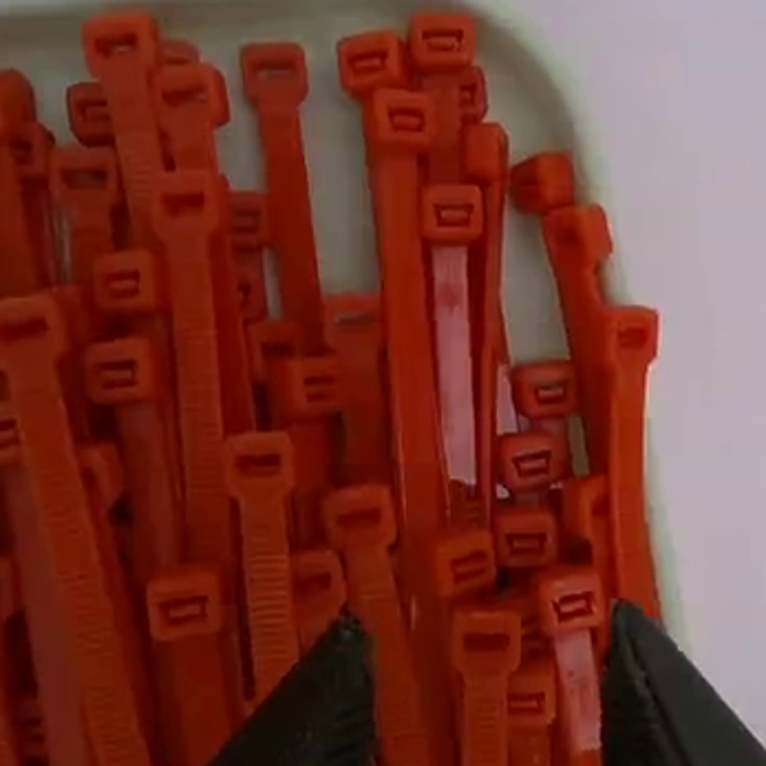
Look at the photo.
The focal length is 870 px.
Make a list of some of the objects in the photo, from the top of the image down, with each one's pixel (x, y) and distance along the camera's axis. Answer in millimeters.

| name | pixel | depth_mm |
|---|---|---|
| red cable tie | [120, 49] | 118 |
| red cable tie | [272, 76] | 129 |
| red cable tie | [190, 100] | 119 |
| red cable tie | [486, 160] | 129 |
| red cable tie | [84, 182] | 121 |
| red cable tie | [451, 213] | 126 |
| red cable tie | [352, 321] | 124 |
| red cable tie | [628, 334] | 123 |
| red cable tie | [261, 469] | 115 |

